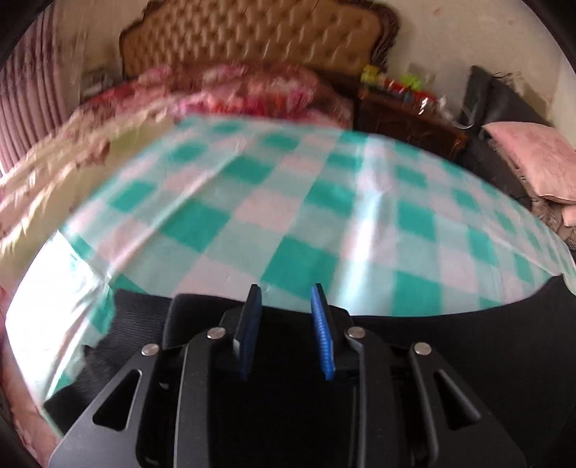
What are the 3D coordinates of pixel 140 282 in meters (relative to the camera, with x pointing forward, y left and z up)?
(0.157, 0.123, -0.037)

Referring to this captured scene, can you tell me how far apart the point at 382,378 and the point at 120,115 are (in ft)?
3.358

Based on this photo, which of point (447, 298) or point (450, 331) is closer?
point (450, 331)

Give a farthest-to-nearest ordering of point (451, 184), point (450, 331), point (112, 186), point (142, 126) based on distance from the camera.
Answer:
point (142, 126) → point (451, 184) → point (112, 186) → point (450, 331)

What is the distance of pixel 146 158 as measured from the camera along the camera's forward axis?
290 millimetres

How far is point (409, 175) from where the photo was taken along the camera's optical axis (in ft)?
1.005

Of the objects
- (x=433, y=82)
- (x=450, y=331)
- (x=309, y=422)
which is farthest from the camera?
(x=433, y=82)

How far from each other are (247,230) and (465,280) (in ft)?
0.782

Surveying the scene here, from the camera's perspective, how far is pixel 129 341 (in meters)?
0.100

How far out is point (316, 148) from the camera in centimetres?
35.1

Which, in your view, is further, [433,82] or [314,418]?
[433,82]

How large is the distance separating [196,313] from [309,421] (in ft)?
0.306

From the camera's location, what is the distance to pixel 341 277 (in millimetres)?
187

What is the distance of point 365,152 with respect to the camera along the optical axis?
35.5 centimetres

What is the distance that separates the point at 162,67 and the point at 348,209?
1485 millimetres

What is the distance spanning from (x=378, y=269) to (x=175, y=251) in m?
0.185

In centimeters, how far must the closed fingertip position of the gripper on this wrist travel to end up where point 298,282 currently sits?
5.1

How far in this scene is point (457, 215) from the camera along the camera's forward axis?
25.1 cm

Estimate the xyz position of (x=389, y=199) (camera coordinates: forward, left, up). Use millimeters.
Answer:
(260, -131, 49)

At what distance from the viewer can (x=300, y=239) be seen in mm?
211

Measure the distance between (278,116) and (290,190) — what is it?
49.1 centimetres

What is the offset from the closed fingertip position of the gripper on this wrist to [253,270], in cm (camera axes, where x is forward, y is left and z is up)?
(5.2, 2.7, 0.8)

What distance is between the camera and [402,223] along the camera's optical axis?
23.2cm

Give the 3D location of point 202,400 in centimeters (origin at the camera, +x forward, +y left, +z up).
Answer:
(4.4, 2.2, -4.3)

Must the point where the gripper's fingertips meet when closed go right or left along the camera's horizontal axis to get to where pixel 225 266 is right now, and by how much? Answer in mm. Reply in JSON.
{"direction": "left", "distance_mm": 51}

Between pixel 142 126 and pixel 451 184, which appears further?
pixel 142 126

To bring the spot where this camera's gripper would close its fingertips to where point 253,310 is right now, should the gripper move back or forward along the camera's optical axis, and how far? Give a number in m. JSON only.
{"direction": "back", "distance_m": 0.031}
